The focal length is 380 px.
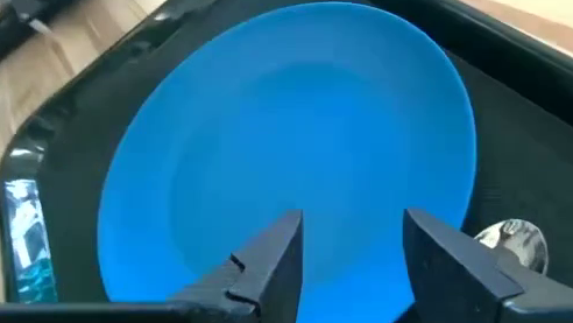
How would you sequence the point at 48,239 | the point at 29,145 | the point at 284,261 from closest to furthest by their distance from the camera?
1. the point at 284,261
2. the point at 48,239
3. the point at 29,145

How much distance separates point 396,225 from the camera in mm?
197

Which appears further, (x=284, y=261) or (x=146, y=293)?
(x=146, y=293)

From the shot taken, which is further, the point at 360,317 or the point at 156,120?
the point at 156,120

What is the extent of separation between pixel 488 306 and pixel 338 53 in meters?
0.226

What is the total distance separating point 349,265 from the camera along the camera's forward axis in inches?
7.86

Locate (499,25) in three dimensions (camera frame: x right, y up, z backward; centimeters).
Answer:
(12.3, 7.9, -20.6)

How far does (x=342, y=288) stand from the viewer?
0.641 ft

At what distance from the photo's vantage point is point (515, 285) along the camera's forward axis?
60mm

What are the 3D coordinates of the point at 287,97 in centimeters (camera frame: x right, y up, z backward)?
(0.1, 4.6, -27.2)

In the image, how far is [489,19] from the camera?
0.210 meters

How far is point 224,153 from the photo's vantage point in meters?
0.274

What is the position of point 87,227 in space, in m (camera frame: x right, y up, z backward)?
(-0.151, -0.051, -0.303)

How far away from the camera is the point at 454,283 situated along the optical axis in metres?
0.071

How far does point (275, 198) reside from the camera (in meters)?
0.240

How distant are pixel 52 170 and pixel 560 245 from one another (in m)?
0.386

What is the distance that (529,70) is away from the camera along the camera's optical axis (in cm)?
19.5

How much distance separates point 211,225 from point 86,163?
0.156 metres

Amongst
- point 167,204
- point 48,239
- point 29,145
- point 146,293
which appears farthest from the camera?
point 29,145

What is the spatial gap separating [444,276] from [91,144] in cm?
34.4

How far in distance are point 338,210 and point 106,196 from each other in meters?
0.168

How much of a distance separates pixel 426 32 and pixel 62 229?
1.027 feet

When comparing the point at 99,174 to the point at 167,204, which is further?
the point at 99,174
